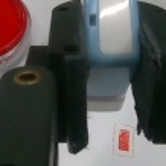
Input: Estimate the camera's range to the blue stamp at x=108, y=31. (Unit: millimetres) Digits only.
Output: 99
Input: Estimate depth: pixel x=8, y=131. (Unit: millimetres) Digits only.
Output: 63
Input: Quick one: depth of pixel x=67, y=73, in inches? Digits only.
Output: 3.3
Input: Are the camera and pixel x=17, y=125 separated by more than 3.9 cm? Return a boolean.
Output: true
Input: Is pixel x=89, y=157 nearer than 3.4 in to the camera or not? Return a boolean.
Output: false
